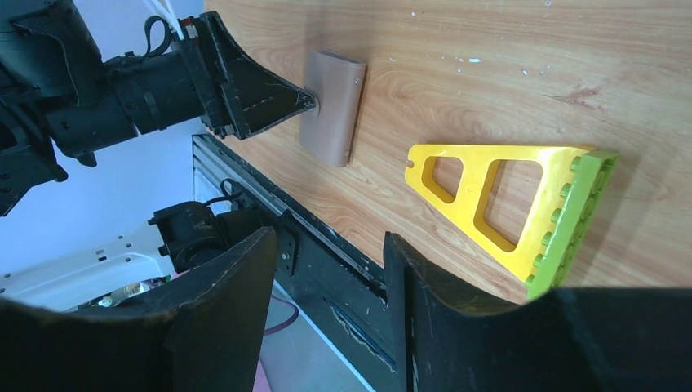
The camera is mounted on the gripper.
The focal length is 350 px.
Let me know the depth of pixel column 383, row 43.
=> approximately 31.2 centimeters
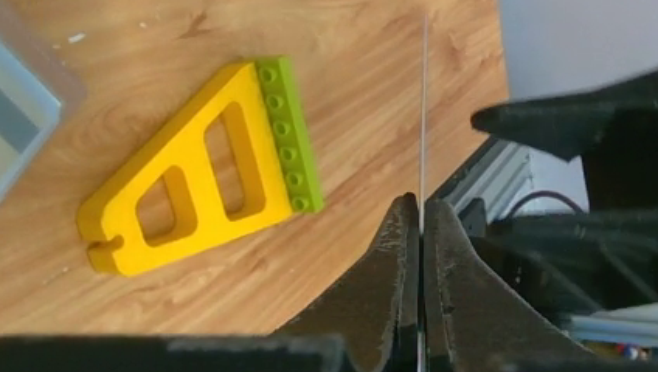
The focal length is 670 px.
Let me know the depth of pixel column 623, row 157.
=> approximately 26.2 centimeters
